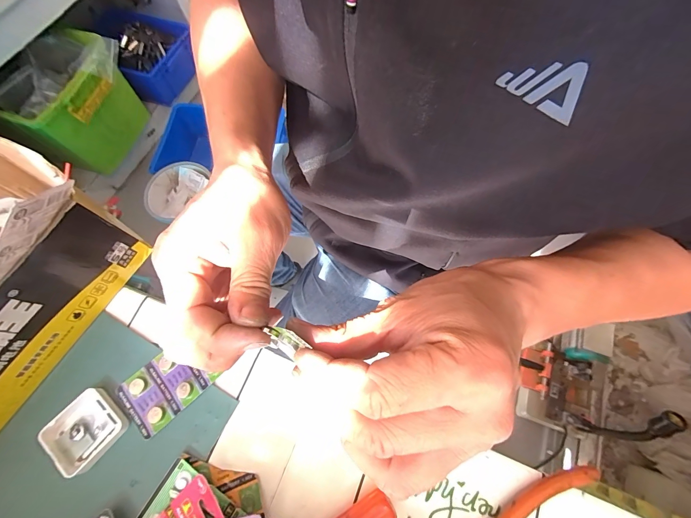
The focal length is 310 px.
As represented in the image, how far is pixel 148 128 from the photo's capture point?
122.3 cm

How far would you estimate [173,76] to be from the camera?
1195 millimetres

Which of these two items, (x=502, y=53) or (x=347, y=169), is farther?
(x=347, y=169)

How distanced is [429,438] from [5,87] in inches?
51.93

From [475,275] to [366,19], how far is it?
12.9 cm

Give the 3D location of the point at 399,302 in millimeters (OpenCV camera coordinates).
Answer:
(26, 21, 149)

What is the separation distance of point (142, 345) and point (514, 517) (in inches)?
13.17

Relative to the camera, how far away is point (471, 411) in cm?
11.4

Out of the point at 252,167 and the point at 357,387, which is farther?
the point at 252,167

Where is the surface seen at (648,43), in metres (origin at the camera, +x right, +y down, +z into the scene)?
(0.101, -0.072, 0.103)

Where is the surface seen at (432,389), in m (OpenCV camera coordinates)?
(0.031, 0.046, 0.110)

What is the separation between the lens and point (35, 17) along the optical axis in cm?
84.2

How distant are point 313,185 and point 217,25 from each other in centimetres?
15.3

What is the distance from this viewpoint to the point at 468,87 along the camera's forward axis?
13.8 cm

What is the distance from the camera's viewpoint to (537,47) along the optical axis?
120mm

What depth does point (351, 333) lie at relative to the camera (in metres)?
0.146

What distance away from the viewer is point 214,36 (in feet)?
0.830

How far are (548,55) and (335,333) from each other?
0.144m

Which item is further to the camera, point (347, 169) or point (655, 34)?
point (347, 169)

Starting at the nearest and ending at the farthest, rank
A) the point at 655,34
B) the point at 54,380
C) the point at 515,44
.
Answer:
the point at 655,34
the point at 515,44
the point at 54,380

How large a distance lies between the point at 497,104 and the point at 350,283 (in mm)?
303

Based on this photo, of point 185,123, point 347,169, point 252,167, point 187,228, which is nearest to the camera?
point 187,228

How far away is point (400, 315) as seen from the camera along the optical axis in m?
0.144
